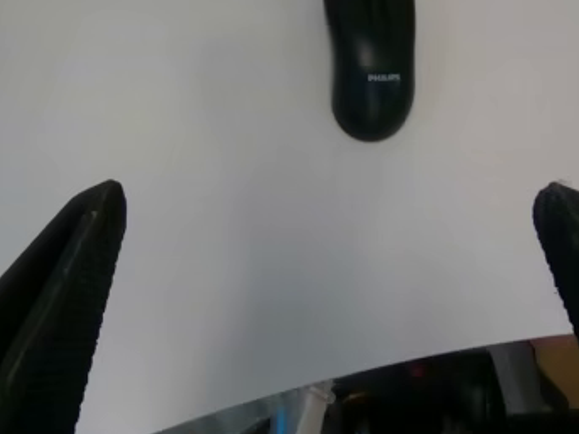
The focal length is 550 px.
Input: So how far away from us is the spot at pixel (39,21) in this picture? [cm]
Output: 34
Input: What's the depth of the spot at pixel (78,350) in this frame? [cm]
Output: 9
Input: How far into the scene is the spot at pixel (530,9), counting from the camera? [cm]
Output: 39
